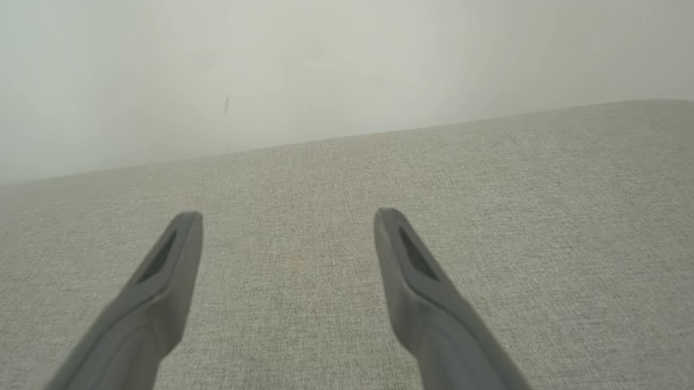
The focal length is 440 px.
- farther from viewpoint pixel (41, 144) vs pixel (79, 296): Pixel (41, 144)
- farther from viewpoint pixel (438, 48) vs pixel (528, 163): Pixel (438, 48)
- farther from viewpoint pixel (49, 200) vs pixel (502, 50): Pixel (502, 50)
- pixel (287, 3) distance to camera: 0.478 metres
- 3D dist pixel (79, 296) to pixel (41, 144): 0.418 metres
